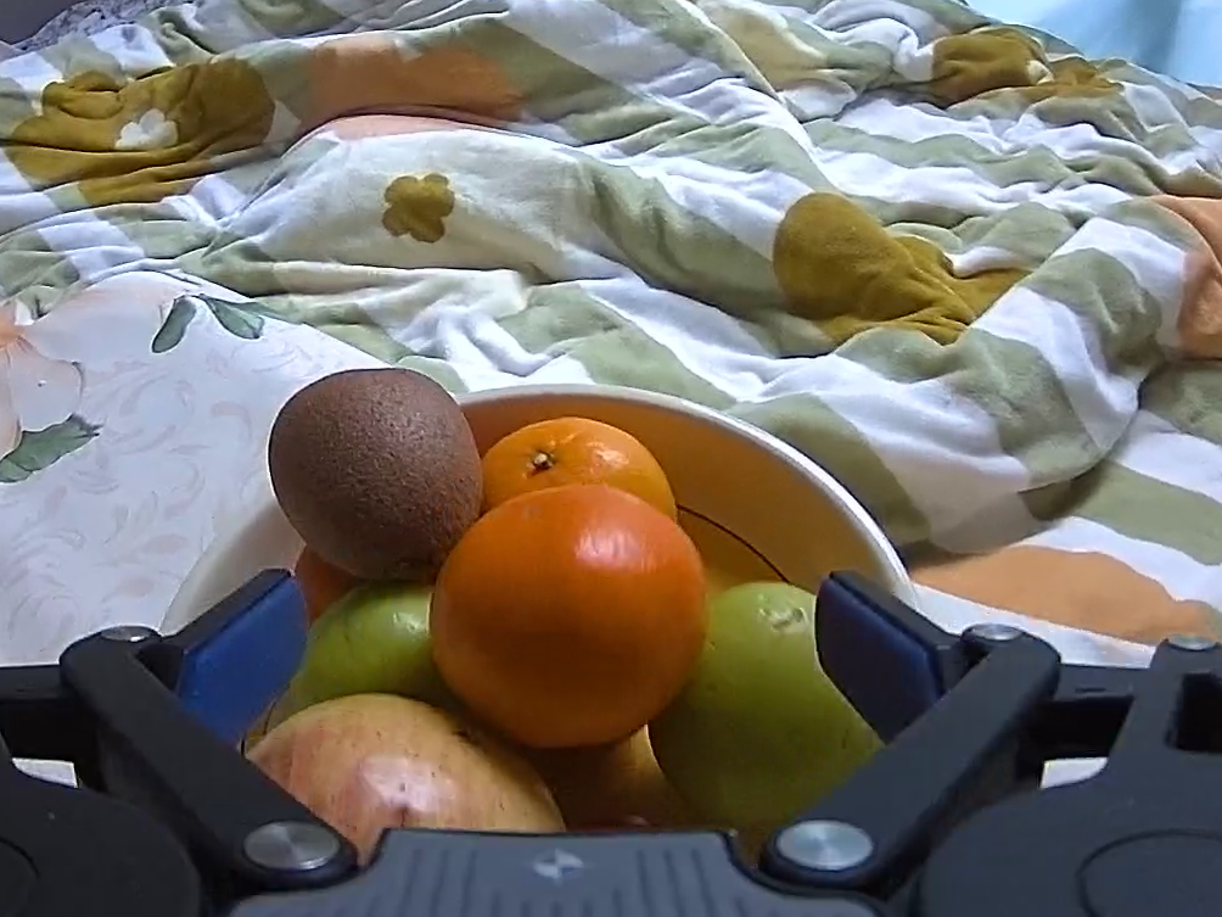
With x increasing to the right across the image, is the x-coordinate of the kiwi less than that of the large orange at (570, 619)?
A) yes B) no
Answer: A
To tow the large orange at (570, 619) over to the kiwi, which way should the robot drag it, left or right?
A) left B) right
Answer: A
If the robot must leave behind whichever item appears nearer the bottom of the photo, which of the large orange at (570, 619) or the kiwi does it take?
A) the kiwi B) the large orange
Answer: A
